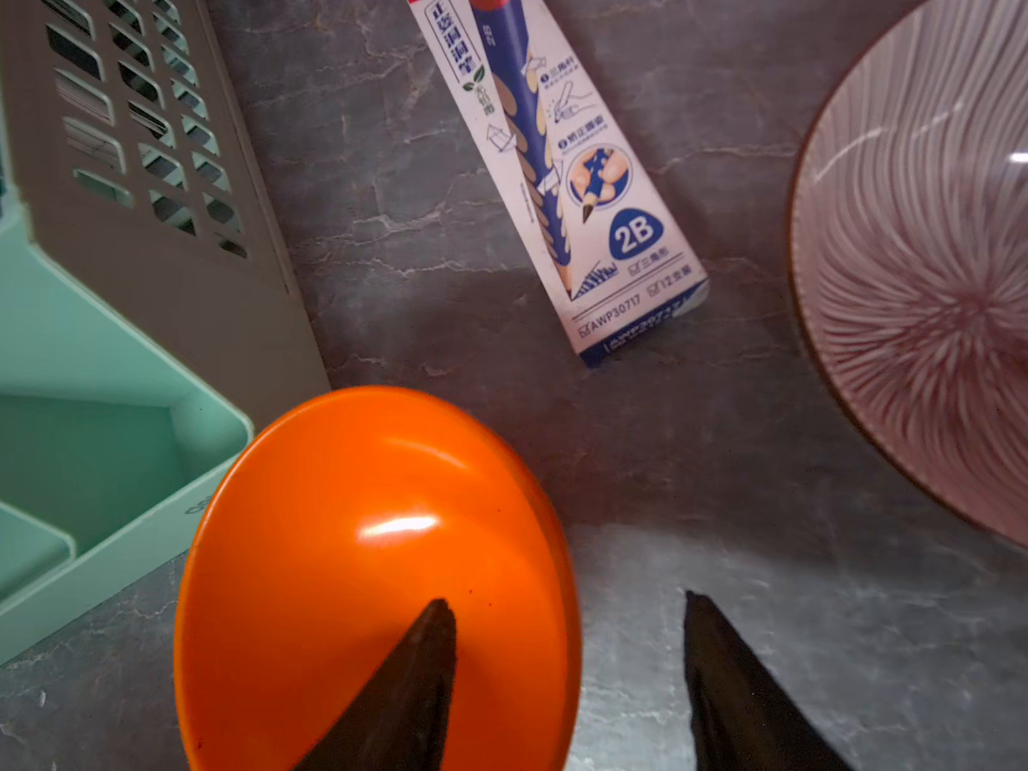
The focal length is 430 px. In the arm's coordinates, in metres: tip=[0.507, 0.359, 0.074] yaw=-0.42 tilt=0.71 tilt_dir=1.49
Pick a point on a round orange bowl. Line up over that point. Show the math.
Round orange bowl: pixel (365, 534)
Where the gripper would land: (569, 618)
Offset right in the picture: about -0.074 m
Offset up in the picture: about 0.011 m
Picture right, in the arm's axes = (cos(yaw), sin(yaw)) = (cos(-0.42), sin(-0.42)) = (0.913, -0.408)
Picture up, in the arm's axes = (-sin(yaw), cos(yaw)) = (0.408, 0.913)
Move = offset right * picture right + offset up * picture up = -0.074 * (0.913, -0.408) + 0.011 * (0.408, 0.913) = (-0.063, 0.040) m
New position = tip + move = (0.507, 0.359) + (-0.063, 0.040) = (0.444, 0.399) m
Length of the move = sqrt((-0.063)^2 + 0.040^2) = 0.075 m
Lined up to begin with (within 0.02 m)? 0.075 >= 0.02, so no
